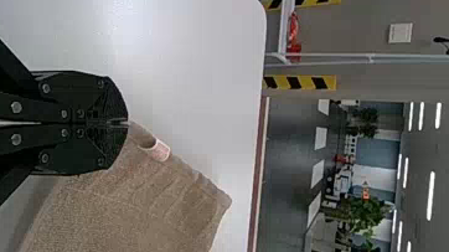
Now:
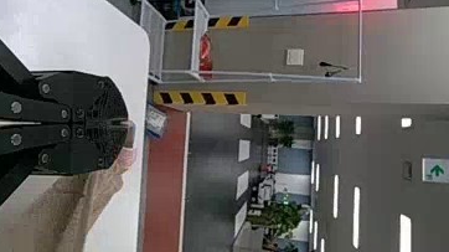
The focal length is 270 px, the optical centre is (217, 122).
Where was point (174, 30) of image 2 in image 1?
hidden
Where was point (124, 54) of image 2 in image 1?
[247, 31]
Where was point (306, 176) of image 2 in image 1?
[391, 171]
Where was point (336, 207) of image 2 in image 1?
[431, 209]
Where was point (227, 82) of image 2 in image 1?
[316, 65]
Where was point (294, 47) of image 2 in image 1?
[400, 22]
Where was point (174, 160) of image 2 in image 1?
hidden
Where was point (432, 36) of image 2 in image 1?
out of view
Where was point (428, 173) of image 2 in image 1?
out of view
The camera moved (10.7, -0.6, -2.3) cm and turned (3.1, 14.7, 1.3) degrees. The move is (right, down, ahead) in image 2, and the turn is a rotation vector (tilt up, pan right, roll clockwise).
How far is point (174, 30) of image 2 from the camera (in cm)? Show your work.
Same point in image 1: hidden, so can't triangulate
Depth by eye ≈ 228.3 cm
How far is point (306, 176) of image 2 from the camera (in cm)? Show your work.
Same point in image 1: (391, 171)
Lens distortion: small
Corrected for the turn = (391, 171) rotated by (-3.1, -14.7, -1.3) degrees = (307, 177)
Parallax in x = 307 - 306 = 1 px, too small to triangulate
Depth by eye ≈ 1370.2 cm
